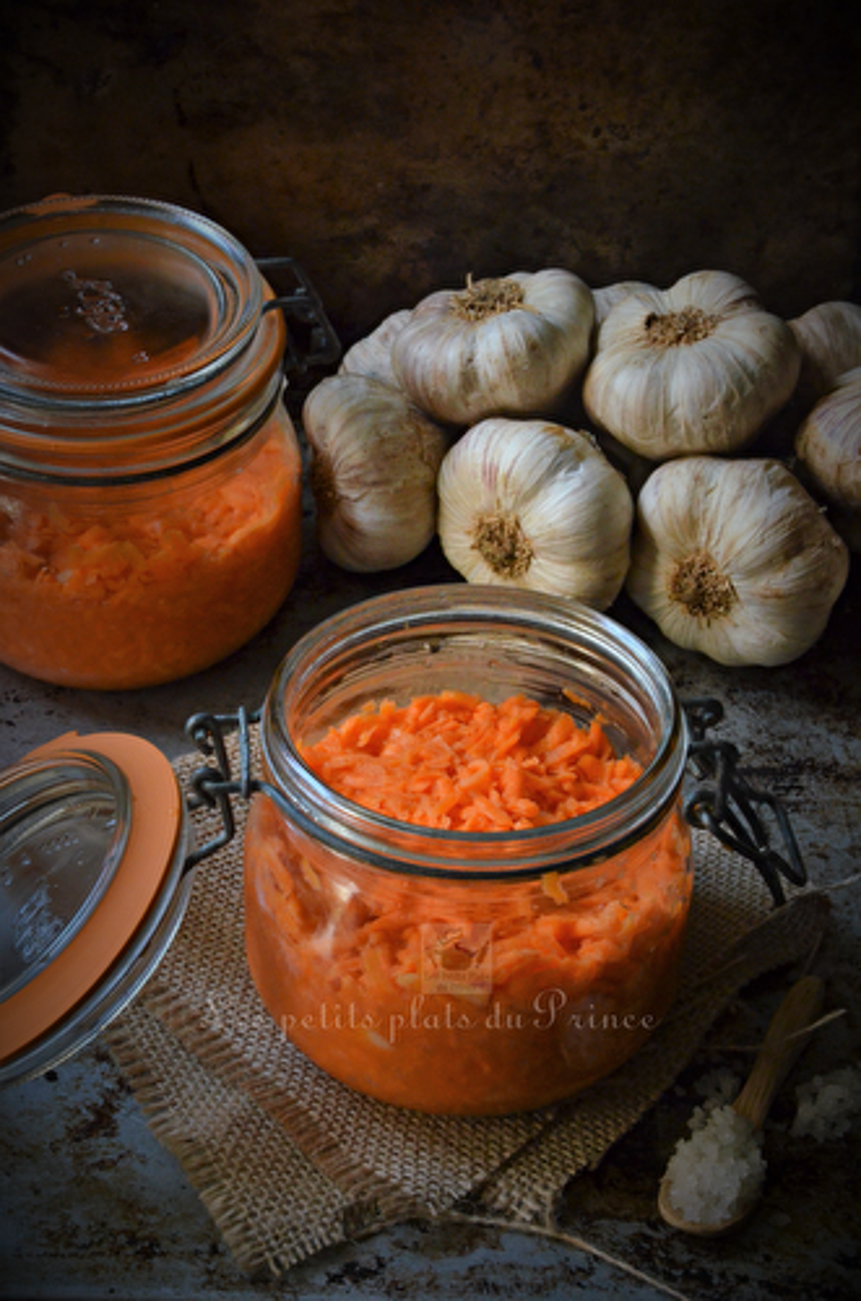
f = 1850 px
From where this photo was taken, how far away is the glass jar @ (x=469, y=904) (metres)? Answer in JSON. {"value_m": 0.400}
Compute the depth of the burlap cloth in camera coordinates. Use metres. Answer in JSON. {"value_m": 0.430}
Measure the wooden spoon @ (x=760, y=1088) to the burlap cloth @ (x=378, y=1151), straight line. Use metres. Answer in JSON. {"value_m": 0.093}
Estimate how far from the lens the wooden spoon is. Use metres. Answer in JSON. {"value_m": 0.443}
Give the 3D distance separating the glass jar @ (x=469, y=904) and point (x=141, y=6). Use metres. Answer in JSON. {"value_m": 0.371}
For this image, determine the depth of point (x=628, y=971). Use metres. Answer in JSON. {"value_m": 0.415}
